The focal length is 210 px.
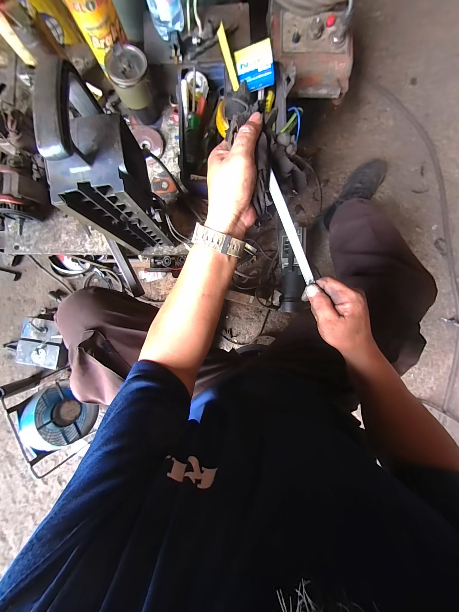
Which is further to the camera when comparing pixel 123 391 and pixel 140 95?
pixel 140 95

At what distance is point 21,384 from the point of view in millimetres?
794

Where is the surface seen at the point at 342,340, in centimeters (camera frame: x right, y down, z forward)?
(15.4, 4.7, 29.3)

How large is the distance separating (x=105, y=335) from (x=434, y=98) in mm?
1373

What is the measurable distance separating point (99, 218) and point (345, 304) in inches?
16.29

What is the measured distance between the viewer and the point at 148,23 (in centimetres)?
46.7

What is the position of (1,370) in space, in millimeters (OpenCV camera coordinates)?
(-880, 248, 826)

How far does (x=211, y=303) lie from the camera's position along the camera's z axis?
0.30m

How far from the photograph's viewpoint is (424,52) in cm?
81.6

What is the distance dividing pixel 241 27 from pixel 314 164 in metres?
0.47

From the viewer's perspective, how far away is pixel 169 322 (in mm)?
302

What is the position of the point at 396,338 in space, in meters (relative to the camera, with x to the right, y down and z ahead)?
(0.343, 0.066, 0.440)

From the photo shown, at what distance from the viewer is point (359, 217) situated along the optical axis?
2.091 ft

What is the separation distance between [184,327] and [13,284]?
96.4cm

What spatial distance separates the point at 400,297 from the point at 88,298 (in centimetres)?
59.9

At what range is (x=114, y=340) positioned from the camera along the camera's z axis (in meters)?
0.37

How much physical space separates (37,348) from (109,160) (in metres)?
0.82

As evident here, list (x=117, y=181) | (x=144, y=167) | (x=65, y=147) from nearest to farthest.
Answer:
(x=65, y=147), (x=117, y=181), (x=144, y=167)

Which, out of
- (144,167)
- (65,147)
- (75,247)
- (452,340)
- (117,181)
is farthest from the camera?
(452,340)

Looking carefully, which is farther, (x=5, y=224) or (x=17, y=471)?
(x=17, y=471)

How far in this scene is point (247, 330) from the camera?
84.0cm

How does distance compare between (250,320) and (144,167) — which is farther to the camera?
(250,320)

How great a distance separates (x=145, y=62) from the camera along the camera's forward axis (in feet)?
1.46
